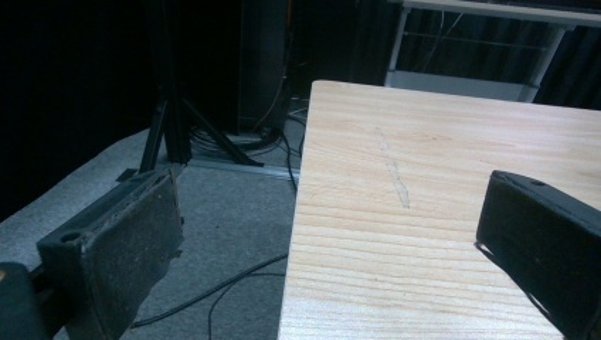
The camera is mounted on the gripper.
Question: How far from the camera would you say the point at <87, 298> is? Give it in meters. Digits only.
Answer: 0.056

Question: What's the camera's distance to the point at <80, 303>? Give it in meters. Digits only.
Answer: 0.057

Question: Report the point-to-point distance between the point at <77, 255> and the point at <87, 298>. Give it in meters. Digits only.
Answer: 0.009

